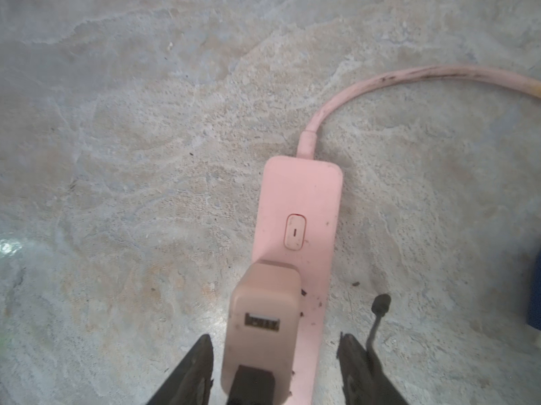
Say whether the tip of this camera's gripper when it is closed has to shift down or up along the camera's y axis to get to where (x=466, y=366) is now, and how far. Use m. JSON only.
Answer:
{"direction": "down", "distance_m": 0.043}

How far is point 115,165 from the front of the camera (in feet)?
0.55

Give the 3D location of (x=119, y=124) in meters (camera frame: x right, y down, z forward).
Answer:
(-0.108, -0.052, 0.168)

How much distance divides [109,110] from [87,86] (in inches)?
0.93

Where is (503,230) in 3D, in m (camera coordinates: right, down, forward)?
(0.148, 0.017, 0.140)

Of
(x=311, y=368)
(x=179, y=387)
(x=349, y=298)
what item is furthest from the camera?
(x=349, y=298)

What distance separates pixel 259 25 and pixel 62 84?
5.81 inches

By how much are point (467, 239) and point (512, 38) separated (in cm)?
12.0

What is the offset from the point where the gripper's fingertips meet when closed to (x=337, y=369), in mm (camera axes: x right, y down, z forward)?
(42, 49, 54)

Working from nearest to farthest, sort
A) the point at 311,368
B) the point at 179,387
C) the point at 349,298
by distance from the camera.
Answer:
the point at 179,387
the point at 311,368
the point at 349,298

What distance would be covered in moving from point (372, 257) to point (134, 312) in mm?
169

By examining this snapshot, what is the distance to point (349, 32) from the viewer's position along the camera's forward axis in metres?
0.15

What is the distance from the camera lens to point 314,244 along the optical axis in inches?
4.71

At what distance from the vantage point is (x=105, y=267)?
16.5cm

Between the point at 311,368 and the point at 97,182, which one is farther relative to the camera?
the point at 97,182

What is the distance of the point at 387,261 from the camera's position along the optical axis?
0.15 meters

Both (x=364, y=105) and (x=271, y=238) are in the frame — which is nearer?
(x=271, y=238)

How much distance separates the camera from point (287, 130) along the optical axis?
0.16m

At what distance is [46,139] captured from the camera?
6.80 inches

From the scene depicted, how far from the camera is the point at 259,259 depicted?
4.76 inches

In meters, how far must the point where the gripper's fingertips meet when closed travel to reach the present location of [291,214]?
0.06

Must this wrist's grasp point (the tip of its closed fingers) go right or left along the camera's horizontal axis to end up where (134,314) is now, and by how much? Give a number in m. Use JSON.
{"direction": "left", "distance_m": 0.100}

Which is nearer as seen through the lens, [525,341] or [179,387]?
[179,387]

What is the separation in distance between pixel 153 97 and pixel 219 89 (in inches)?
1.87

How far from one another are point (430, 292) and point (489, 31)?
0.16m

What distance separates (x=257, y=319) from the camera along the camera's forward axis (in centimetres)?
7.8

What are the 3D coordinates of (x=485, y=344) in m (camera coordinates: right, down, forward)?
(0.138, 0.085, 0.138)
